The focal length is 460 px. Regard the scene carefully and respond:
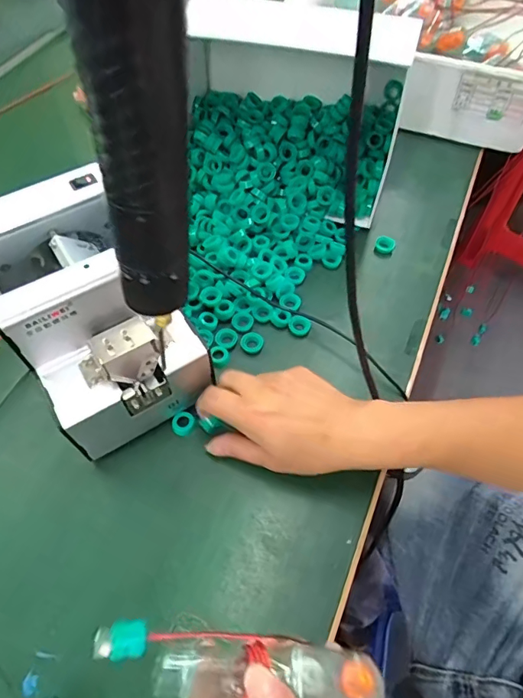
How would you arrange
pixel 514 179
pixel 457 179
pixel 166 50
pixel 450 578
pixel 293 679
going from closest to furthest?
pixel 166 50
pixel 293 679
pixel 450 578
pixel 457 179
pixel 514 179

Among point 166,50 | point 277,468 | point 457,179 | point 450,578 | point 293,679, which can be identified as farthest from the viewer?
point 457,179

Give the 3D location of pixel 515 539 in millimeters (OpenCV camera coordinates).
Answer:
(266, 198, 483)

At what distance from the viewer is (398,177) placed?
1.947ft

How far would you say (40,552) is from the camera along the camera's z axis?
37.1 cm

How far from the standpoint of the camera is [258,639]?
262mm

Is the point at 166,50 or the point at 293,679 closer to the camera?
the point at 166,50

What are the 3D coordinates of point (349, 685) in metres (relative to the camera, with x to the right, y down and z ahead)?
(0.047, 0.182, 0.251)

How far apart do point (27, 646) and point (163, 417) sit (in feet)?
0.629

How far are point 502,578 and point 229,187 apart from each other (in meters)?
0.516

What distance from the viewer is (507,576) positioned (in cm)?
46.9

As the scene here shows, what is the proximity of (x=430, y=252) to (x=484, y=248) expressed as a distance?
835mm

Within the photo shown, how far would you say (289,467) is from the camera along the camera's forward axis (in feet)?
1.196

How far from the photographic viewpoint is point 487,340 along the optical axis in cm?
129.7

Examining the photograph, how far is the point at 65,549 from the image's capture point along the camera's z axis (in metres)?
0.373

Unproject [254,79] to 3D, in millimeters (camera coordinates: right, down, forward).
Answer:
(-9, -338, 580)

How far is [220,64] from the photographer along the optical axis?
57.7 cm

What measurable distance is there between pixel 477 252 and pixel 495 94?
0.751 m

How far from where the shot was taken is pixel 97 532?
0.379 meters

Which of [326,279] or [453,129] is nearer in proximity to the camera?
[326,279]

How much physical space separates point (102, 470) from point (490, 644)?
0.394m

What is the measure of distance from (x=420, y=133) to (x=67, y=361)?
56.0cm
